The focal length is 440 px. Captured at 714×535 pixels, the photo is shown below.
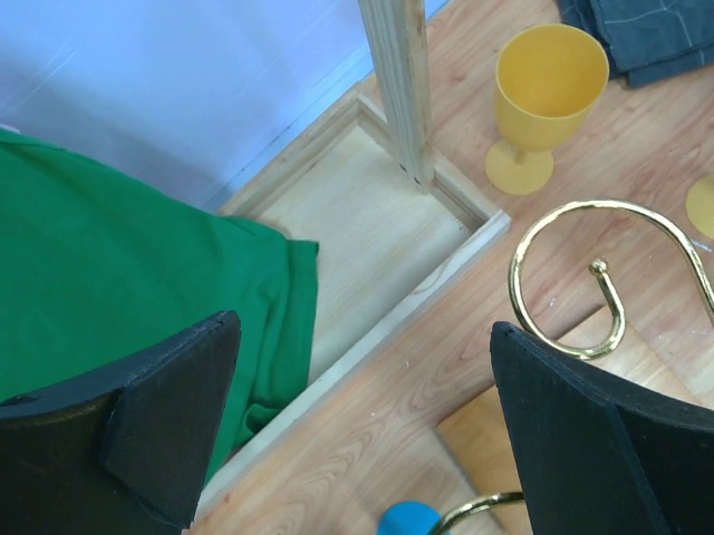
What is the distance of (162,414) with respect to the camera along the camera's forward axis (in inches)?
3.76

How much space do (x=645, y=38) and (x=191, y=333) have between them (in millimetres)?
557

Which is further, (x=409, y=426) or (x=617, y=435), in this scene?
(x=409, y=426)

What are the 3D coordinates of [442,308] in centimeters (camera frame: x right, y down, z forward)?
(8.5, 4.0, 47.6)

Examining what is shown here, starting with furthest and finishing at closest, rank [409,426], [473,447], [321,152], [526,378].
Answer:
[321,152]
[409,426]
[473,447]
[526,378]

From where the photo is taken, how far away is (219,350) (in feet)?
0.429

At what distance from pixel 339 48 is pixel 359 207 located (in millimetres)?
207

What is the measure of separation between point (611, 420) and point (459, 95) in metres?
0.515

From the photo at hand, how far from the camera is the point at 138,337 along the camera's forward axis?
349 mm

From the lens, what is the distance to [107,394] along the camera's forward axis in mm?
78

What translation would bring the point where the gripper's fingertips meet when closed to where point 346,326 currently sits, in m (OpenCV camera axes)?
(-0.019, 0.042, 0.338)

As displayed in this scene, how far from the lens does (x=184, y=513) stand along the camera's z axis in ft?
0.355

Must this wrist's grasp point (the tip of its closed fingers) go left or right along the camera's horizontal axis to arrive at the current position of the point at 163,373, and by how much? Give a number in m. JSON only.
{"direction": "left", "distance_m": 0.043}

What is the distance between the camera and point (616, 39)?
18.30 inches

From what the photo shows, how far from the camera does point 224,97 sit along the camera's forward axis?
0.473m

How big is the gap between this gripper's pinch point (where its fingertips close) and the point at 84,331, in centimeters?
24.3

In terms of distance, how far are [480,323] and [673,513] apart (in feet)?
1.344

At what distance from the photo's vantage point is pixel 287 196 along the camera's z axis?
53.3cm

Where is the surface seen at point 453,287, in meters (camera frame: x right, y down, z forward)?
(0.098, 0.017, 0.476)

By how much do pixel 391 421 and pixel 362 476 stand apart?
6.4 cm

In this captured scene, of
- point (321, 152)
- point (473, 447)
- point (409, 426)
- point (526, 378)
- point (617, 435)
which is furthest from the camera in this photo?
point (321, 152)

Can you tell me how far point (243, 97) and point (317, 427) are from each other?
1.239 feet

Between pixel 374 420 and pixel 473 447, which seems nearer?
pixel 473 447

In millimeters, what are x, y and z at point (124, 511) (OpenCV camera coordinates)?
(-46, 46, 82)

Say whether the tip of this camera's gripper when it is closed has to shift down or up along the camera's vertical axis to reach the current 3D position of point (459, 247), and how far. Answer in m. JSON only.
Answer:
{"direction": "up", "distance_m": 0.042}

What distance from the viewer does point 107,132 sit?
408 mm

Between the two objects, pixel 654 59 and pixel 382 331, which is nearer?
pixel 382 331
